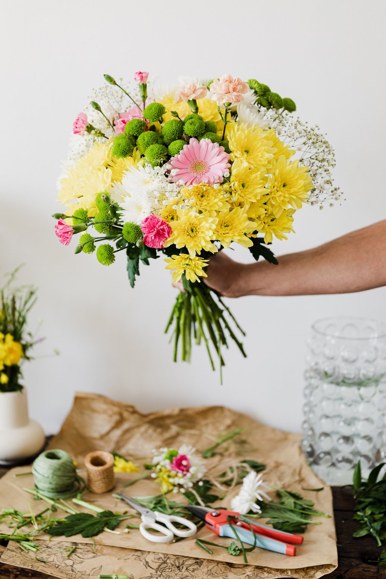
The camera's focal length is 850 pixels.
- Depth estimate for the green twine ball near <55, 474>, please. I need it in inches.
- The depth is 49.2 inches.
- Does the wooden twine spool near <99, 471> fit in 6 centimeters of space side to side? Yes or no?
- yes
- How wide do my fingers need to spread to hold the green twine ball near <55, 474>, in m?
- Looks like 0.066 meters.
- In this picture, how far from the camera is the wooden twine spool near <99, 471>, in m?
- That's 1.269 meters.
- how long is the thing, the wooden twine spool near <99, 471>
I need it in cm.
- It measures roughly 6.4 centimeters.
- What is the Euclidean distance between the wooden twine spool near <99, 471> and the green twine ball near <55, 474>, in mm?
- They're about 66 millimeters apart.
